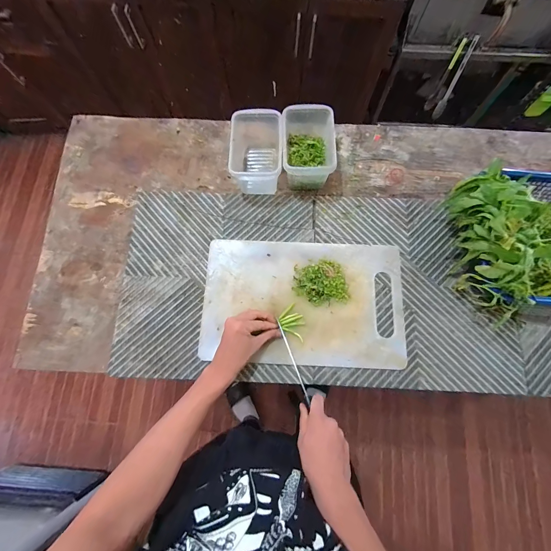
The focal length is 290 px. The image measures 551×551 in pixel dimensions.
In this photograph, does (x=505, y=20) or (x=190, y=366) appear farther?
(x=505, y=20)

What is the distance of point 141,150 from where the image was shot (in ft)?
2.25

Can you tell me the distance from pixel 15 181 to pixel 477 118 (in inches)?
98.22

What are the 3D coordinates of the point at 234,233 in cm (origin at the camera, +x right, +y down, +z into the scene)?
(-9.0, -9.2, 62.2)

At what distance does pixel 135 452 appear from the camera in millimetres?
396

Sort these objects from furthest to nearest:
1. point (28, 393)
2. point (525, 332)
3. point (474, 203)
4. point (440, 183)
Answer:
point (28, 393) → point (440, 183) → point (525, 332) → point (474, 203)

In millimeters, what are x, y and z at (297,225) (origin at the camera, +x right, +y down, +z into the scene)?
(48, -111, 626)

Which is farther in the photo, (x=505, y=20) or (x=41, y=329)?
(x=505, y=20)

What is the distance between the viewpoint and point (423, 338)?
555 millimetres

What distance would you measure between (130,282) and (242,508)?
452mm

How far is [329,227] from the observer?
24.43 inches

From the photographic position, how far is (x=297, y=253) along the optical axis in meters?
0.60

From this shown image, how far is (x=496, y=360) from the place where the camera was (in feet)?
1.78

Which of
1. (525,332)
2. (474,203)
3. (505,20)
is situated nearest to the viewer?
(474,203)

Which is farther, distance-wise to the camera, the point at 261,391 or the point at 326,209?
the point at 261,391

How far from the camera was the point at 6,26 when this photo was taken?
112.3cm

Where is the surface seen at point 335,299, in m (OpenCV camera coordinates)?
(0.120, 0.048, 0.573)

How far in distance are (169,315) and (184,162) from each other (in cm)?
36.0

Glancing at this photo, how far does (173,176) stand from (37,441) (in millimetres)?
1502

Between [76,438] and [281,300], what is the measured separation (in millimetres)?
1419

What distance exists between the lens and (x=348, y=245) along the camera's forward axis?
1.985 ft

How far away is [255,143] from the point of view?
0.66 meters

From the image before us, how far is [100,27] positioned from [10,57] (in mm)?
521
